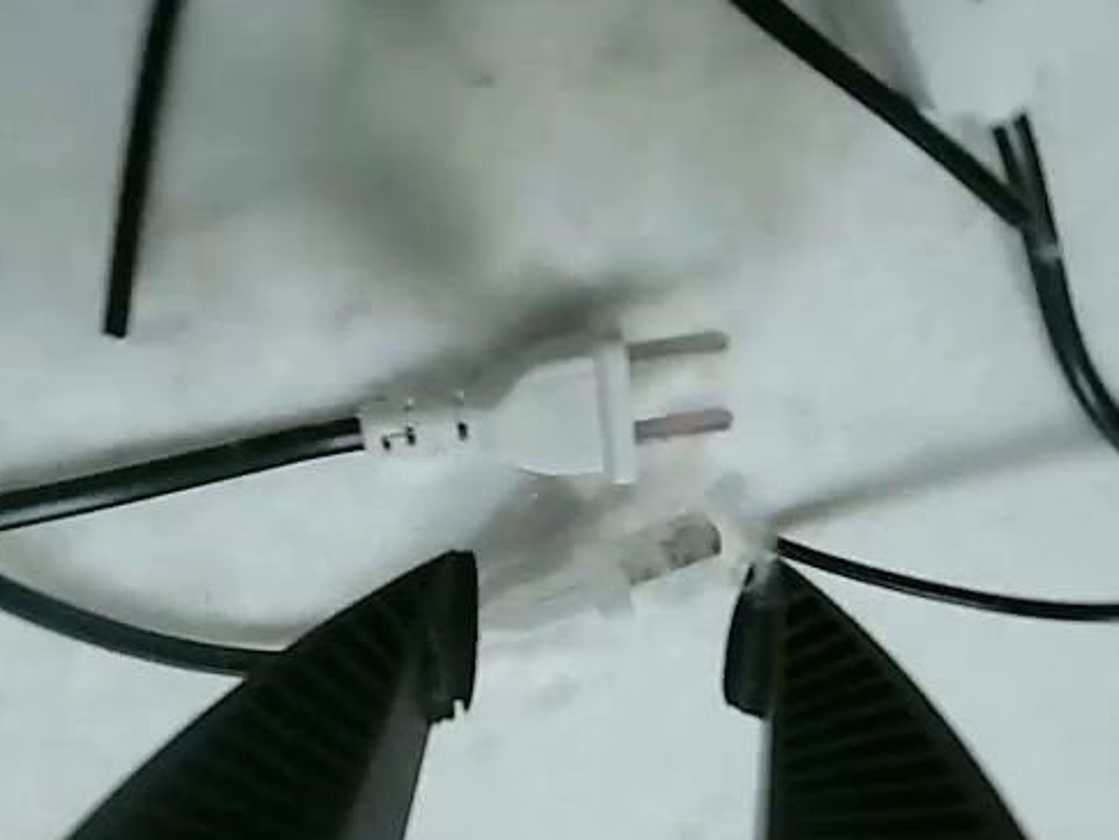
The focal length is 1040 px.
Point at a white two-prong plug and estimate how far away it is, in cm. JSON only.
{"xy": [552, 416], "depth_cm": 15.1}
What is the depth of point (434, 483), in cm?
15.9
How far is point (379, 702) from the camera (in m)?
0.107
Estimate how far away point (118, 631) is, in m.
0.151
